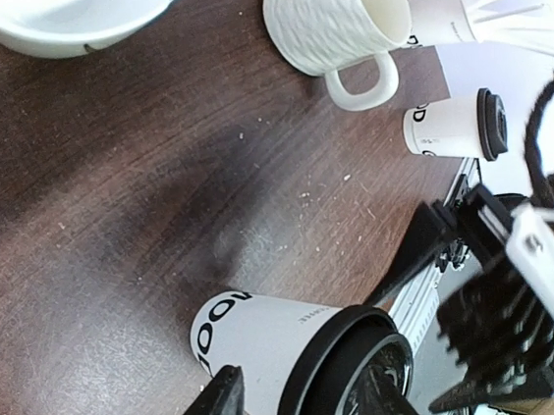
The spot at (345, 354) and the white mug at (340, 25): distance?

20 cm

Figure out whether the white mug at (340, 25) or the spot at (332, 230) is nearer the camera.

the white mug at (340, 25)

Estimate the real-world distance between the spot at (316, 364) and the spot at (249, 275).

12 cm

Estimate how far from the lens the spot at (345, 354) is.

12 cm

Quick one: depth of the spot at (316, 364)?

12 cm

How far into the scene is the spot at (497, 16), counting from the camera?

29 cm

